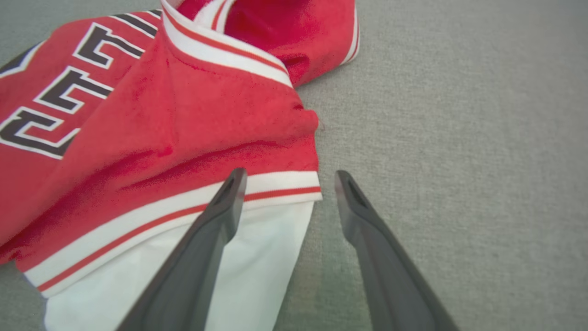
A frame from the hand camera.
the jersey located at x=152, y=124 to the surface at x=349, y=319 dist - 14.4 cm
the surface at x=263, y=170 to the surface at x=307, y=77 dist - 7.0 cm
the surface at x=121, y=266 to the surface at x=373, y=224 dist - 12.2 cm
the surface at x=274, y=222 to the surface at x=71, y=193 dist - 10.4 cm
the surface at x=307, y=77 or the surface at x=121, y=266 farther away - the surface at x=307, y=77
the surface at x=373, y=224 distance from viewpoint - 7.6 cm
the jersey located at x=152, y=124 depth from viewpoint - 11.8 cm
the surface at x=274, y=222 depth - 12.6 cm
